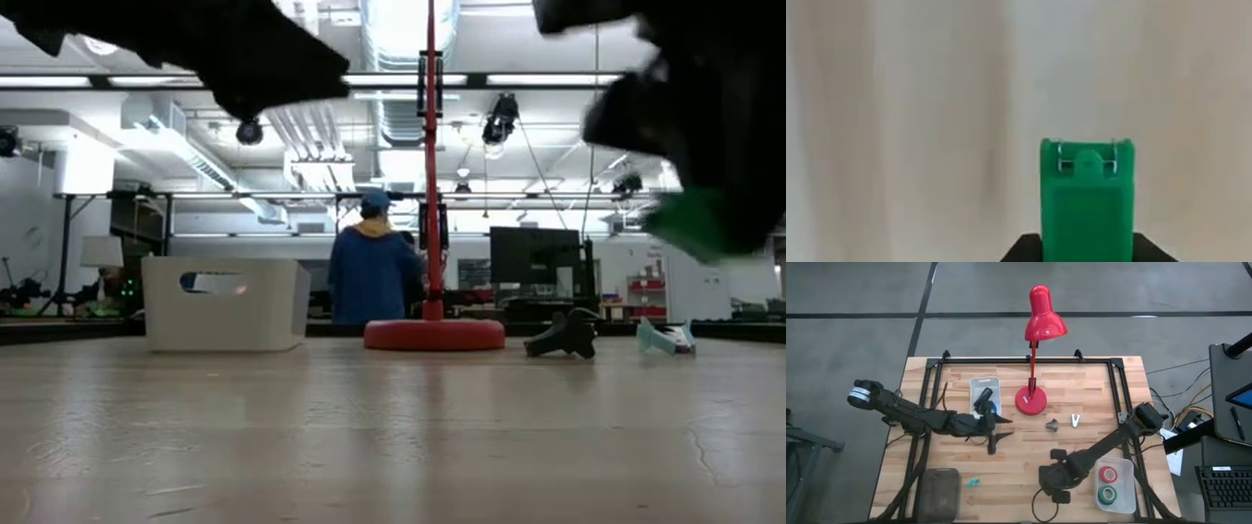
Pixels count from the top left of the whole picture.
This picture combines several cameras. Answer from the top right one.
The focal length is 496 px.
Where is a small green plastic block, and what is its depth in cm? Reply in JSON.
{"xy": [1085, 244], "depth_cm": 9.1}
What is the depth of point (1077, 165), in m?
0.089
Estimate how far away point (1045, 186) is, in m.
0.090
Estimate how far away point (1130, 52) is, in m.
0.156
